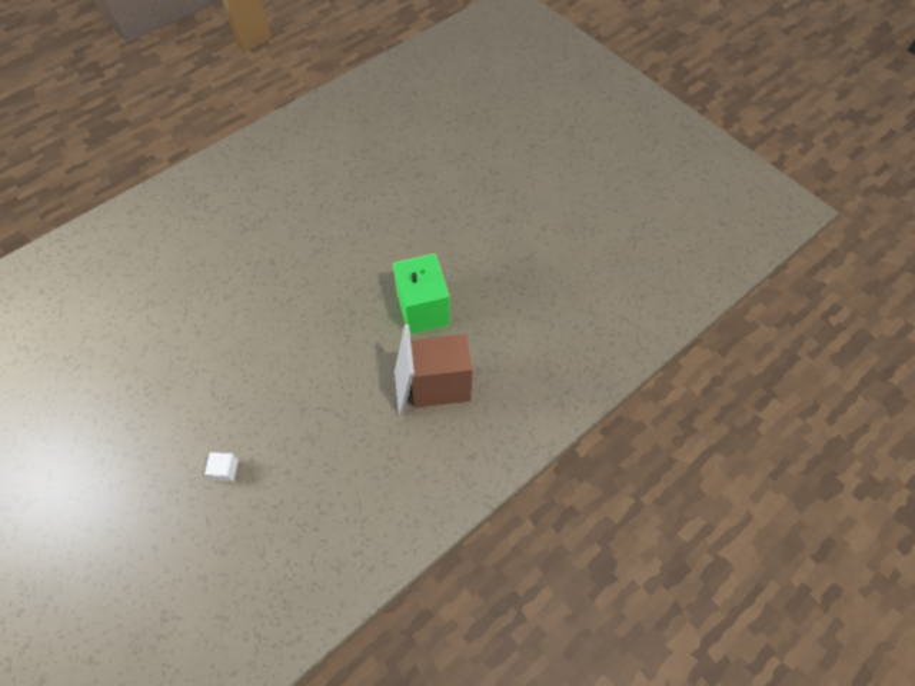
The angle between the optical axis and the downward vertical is 28 deg.
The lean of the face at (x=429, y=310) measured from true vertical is 0 deg.
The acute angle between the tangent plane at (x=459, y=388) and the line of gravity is 0 deg.
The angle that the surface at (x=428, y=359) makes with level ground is 0 deg.
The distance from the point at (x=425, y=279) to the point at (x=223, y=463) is 30.4 cm.
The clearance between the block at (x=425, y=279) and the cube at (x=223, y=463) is 24.6 cm.
